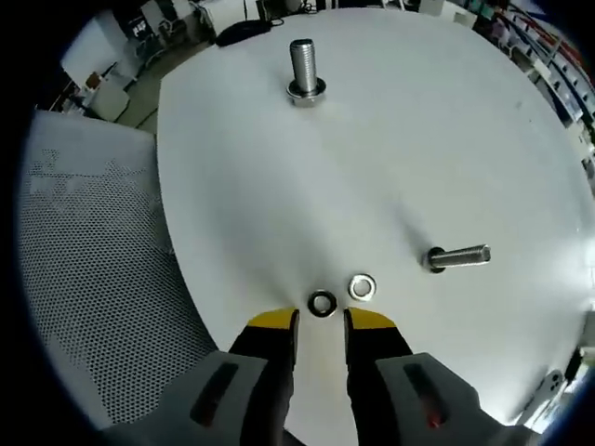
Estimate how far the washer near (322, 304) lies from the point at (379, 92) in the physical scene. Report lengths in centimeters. Roughly 20.5cm.
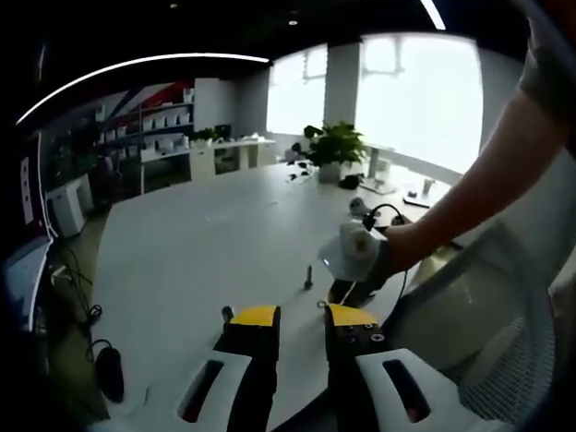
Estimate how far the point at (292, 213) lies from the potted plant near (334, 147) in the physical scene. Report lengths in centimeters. Roughly 50.6cm.
